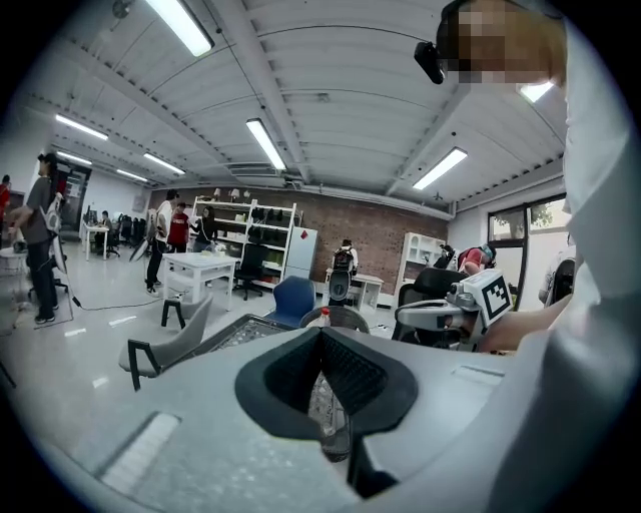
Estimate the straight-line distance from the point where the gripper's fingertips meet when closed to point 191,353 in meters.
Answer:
0.67

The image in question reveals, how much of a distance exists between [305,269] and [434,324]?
2.93 meters

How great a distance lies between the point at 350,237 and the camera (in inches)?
140.07

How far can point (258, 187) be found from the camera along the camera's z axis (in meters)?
3.80

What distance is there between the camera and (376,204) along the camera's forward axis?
3.52 meters

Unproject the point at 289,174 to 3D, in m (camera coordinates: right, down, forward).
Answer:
(-0.654, -1.834, 3.280)

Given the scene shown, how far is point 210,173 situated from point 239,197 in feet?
4.68

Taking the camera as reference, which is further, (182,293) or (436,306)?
(182,293)

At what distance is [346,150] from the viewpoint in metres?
2.30

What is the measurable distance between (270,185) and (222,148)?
1.50m

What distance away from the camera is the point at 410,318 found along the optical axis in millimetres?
199

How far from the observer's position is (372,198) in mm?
3244

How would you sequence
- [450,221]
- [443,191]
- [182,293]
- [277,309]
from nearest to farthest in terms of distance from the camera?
[277,309] → [182,293] → [443,191] → [450,221]

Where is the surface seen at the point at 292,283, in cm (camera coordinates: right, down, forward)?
(-24.8, 30.2, 147.5)

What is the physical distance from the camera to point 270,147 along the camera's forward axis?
6.376 feet

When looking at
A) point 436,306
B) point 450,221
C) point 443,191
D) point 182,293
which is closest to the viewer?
point 436,306

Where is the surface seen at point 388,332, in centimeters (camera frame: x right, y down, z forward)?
(117.7, 133.2, 222.2)

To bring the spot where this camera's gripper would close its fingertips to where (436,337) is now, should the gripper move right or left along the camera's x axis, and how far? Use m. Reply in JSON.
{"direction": "right", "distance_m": 0.209}

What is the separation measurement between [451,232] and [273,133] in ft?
14.82

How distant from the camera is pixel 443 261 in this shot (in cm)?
221.2

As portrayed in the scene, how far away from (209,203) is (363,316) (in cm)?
457.1

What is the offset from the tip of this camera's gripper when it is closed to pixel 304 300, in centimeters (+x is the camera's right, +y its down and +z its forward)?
(-12.9, 39.1, 126.2)

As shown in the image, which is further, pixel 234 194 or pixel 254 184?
pixel 254 184

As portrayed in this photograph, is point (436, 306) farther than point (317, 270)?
No

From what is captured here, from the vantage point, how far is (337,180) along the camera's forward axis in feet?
11.48

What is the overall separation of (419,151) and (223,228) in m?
4.62

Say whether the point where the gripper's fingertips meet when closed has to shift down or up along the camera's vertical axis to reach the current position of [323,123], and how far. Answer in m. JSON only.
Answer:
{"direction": "up", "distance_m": 1.890}
